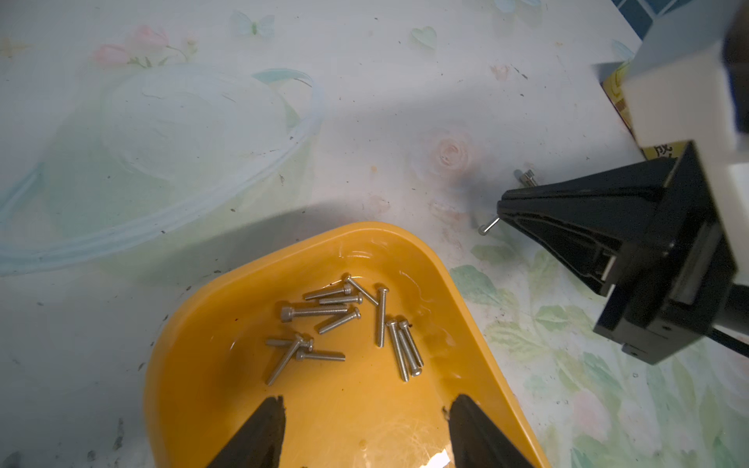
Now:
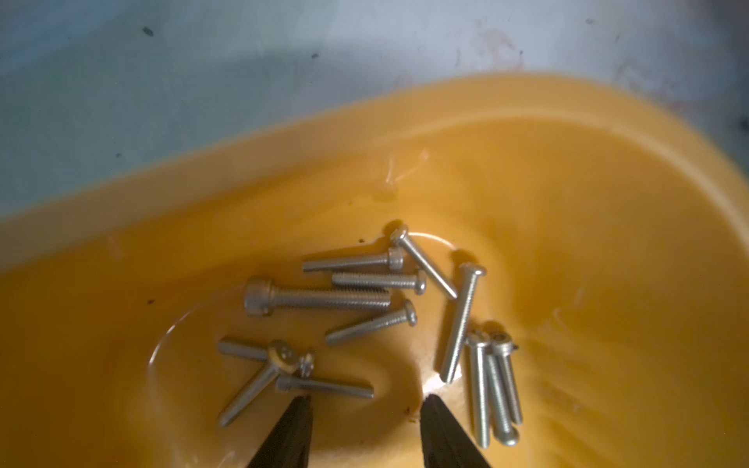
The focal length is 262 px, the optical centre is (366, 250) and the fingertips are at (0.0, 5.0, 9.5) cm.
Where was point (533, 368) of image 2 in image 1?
[419, 331]
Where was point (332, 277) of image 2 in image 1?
[318, 301]
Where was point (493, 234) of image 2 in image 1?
[389, 274]
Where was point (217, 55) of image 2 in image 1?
[262, 216]
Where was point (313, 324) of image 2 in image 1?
[311, 323]
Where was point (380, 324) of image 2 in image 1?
[343, 320]
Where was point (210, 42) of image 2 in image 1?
[259, 211]
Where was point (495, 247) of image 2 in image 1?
[390, 279]
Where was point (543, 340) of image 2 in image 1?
[420, 318]
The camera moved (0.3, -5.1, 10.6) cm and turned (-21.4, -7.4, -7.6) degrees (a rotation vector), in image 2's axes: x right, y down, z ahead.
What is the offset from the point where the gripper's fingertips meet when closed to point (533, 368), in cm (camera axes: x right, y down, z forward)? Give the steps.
In image 1: (419, 331)
Lens distortion: small
Corrected for the turn = (419, 331) rotated by (21.4, 7.4, 7.6) degrees = (447, 240)
Shift in y = 240 - 368 = -128 px
Pixels from centre = 240 - 250 = -10 px
Depth = (focal length · move down - pixels from centre · move ahead) / shift = (262 · (-5.1) - (-10) · 10.6) / (-128) = (-1336.2 - (-106)) / (-128) = -1230.2 / (-128) = 9.6 cm
Right of the camera ≈ 6.1 cm
Down from the camera ≈ 4.0 cm
Offset = (right, down, depth) - fingertips = (6.1, 4.0, 9.6) - (0.0, 5.0, 9.5) = (6.1, -1.0, 0.1) cm
Between the fingers? no
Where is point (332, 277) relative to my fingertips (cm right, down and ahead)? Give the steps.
In image 1: (318, 301)
Lens distortion: small
Corrected for the turn = (318, 301) rotated by (21.4, 7.4, 7.6) degrees = (353, 198)
Shift in y = 198 - 277 = -79 px
Pixels from centre = 198 - 250 = -52 px
Depth = (focal length · move down - pixels from centre · move ahead) / shift = (262 · (-5.1) - (-52) · 10.6) / (-79) = (-1336.2 - (-551.2)) / (-79) = -785 / (-79) = 9.9 cm
Right of the camera = (x - centre x) · depth / focal length = (332 - 366) · 9.9 / 262 = -1.3 cm
Down from the camera = (y - centre y) · depth / focal length = (277 - 250) · 9.9 / 262 = 1.0 cm
Offset = (right, down, depth) - fingertips = (-1.3, 1.0, 9.9) - (0.0, 5.0, 9.5) = (-1.3, -4.0, 0.4) cm
Between the fingers? no
